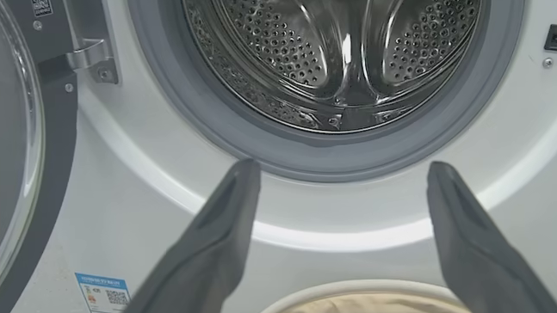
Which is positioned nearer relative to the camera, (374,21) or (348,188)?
(348,188)

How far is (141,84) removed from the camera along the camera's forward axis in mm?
458

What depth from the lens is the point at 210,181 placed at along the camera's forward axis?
0.498 meters

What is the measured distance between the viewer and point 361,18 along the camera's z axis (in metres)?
0.726

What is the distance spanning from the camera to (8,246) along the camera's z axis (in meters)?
0.305

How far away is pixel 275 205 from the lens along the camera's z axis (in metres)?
0.495

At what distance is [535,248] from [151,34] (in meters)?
0.456

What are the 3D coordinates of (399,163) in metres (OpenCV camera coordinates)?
(0.126, 0.008, 0.426)

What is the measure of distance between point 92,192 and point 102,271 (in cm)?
13.3

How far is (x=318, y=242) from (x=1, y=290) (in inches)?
11.50

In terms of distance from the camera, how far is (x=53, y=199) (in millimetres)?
418

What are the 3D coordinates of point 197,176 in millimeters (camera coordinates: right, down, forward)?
(-88, 23, 500)

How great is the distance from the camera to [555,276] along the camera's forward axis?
43.2cm

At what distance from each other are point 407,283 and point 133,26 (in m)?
0.396

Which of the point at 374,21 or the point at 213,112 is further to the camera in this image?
the point at 374,21

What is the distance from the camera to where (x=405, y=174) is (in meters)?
0.435

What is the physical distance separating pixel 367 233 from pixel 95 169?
1.016 ft

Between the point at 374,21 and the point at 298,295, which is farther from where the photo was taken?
the point at 374,21

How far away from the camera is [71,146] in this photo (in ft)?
1.409

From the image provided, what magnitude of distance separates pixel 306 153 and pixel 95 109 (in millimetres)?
224

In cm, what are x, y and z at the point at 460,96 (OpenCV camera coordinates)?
(17.2, -5.7, 37.5)
